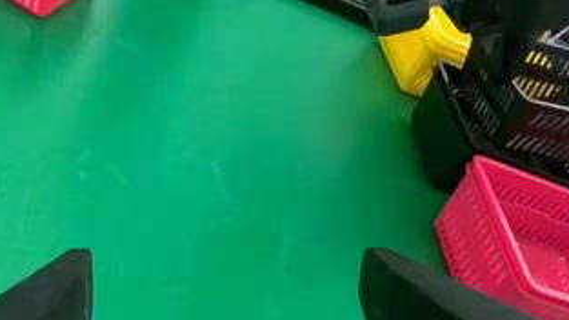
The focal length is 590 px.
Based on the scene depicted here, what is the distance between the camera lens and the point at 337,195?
0.43 metres

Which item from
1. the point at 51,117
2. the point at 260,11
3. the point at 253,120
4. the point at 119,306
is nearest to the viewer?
the point at 119,306

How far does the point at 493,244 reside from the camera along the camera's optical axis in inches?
15.80

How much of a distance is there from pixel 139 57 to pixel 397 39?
11.33 inches

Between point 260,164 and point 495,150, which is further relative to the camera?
point 495,150

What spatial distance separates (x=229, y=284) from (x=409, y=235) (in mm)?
168

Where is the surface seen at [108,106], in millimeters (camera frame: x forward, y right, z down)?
(368, -114, -35)

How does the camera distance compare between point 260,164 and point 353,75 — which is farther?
point 353,75

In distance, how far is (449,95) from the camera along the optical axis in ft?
1.63

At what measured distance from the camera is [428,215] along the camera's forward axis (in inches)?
18.75

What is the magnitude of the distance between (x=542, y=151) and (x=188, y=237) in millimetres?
298

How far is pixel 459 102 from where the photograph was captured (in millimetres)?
512

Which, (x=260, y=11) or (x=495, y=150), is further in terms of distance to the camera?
(x=260, y=11)

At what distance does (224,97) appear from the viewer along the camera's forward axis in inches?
17.36

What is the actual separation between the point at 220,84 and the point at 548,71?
30.6cm

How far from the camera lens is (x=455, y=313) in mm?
82

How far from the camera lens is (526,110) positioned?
45.6cm

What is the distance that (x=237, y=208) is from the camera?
37.0 centimetres

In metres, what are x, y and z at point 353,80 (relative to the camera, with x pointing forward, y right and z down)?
(0.563, 0.060, -0.072)

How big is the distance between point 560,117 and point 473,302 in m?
0.42

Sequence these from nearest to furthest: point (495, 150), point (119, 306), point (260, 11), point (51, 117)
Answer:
1. point (119, 306)
2. point (51, 117)
3. point (495, 150)
4. point (260, 11)

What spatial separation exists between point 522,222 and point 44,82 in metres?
0.37

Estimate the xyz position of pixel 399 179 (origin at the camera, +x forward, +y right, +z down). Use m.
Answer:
(0.489, 0.087, 0.015)
